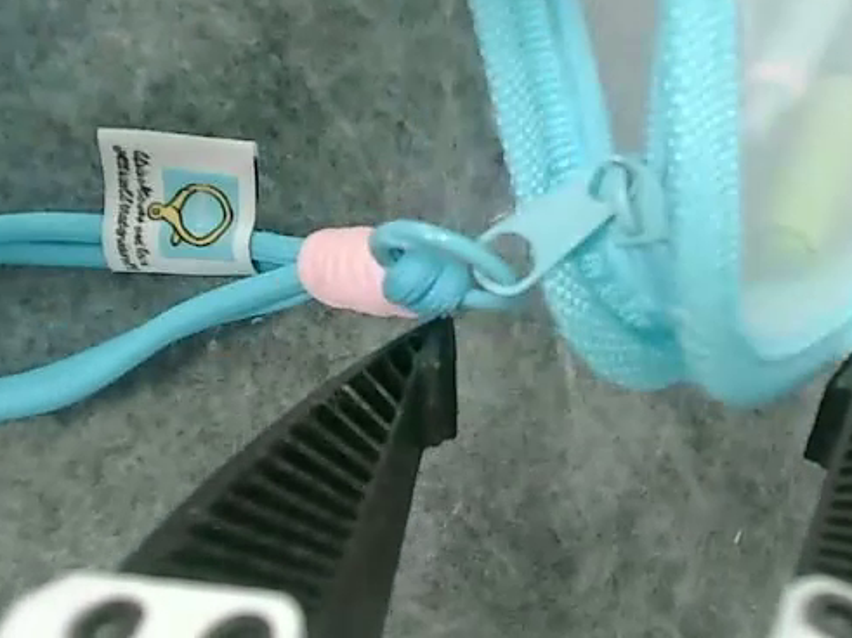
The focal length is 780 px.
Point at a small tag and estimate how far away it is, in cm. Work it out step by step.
Location: (179, 191)
Edge pixels: (174, 272), (178, 133)
Apparent size = sqrt((178 - 174)^2 + (272 - 133)^2) = 139 px
Physical size ≈ 3.0 cm
Depth = focal length * physical size / apparent size = 780 * 3.0 / 139 = 16.8 cm
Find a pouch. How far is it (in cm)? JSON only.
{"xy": [769, 18], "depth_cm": 21.2}
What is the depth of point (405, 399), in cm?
11.2
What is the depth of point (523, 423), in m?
0.181
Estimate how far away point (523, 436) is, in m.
0.180
